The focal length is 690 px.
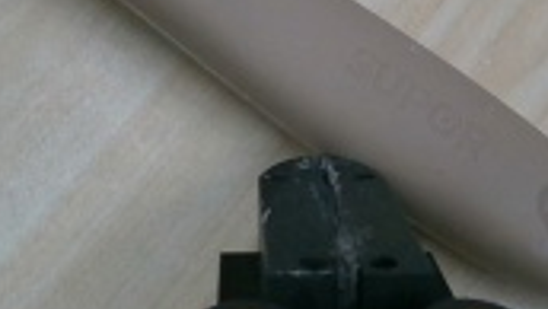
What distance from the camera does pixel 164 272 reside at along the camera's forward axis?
11.1 cm

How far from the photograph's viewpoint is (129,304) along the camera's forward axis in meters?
0.109

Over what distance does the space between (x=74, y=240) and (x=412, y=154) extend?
5.5 centimetres

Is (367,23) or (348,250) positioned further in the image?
(367,23)

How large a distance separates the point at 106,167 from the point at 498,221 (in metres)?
0.063

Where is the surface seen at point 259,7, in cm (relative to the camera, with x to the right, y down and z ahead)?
(-0.2, -2.3, 10.8)

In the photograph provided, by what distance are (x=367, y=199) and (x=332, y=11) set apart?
0.113 ft

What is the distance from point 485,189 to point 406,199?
1.2 centimetres

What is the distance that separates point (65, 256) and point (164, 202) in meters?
0.018

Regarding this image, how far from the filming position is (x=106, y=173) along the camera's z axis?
11.3 centimetres

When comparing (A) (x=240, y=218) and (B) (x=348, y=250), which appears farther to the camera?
(A) (x=240, y=218)

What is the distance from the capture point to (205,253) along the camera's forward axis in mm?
112

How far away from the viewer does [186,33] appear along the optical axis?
11.0 centimetres

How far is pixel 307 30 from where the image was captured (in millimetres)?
108

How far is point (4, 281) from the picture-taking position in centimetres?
10.8

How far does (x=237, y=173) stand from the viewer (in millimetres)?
116

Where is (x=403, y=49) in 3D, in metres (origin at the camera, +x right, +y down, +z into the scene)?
(0.020, -0.017, 0.111)

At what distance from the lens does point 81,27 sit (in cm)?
11.8

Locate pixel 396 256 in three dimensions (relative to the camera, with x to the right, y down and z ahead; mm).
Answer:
(14, 11, 77)

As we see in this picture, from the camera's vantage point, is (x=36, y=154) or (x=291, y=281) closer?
(x=291, y=281)

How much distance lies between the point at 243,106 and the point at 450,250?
42 mm
